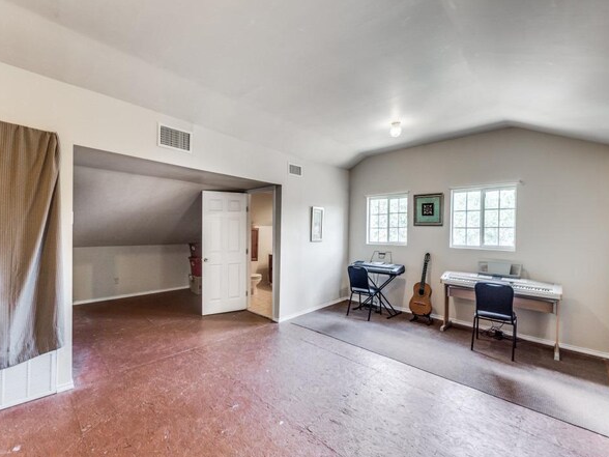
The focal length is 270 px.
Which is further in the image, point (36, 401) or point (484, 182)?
point (484, 182)

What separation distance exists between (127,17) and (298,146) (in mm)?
2534

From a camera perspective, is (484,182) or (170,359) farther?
(484,182)

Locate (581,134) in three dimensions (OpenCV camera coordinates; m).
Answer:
(3.04, -1.03, 3.00)

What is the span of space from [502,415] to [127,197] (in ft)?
16.0

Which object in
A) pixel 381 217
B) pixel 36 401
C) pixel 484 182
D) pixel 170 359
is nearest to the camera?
pixel 36 401

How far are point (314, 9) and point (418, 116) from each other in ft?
6.78

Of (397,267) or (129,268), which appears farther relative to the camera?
(129,268)

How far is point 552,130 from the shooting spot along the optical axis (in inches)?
125

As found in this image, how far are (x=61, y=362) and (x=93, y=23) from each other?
2630mm

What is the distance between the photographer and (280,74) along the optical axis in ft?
7.86

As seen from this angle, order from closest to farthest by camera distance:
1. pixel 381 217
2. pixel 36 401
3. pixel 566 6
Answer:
pixel 566 6, pixel 36 401, pixel 381 217

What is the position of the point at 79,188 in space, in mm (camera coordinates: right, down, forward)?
(-2927, -524, 3572)

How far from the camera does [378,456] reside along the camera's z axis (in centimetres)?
168

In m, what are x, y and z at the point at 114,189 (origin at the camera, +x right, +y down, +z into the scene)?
(-2.57, -0.53, 3.71)

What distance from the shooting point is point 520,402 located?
87.7 inches

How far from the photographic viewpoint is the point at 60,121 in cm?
227

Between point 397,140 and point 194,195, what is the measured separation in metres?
3.33

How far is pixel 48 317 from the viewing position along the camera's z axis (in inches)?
85.9

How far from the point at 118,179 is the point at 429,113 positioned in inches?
155

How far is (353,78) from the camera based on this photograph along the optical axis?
2441 mm

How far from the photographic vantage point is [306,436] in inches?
72.6

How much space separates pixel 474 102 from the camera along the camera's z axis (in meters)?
2.90
